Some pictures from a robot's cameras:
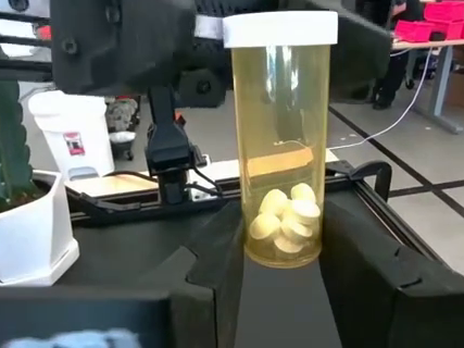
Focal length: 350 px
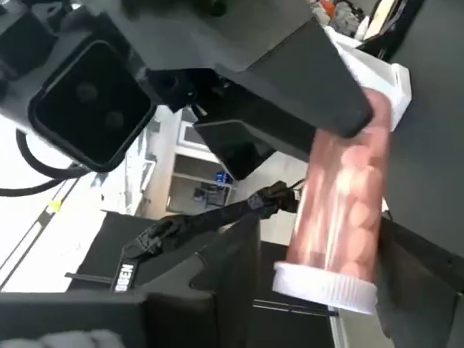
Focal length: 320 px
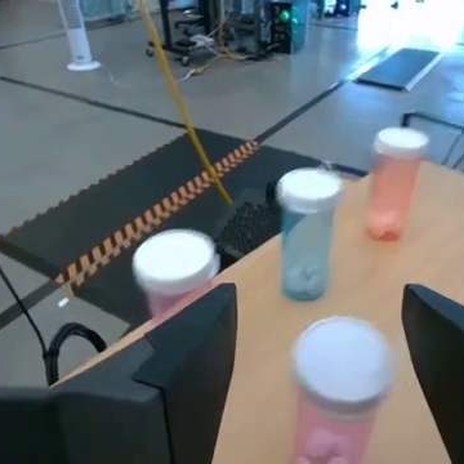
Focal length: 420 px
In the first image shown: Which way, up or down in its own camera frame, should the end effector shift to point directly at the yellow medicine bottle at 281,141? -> up
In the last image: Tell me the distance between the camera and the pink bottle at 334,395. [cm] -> about 10.1 cm
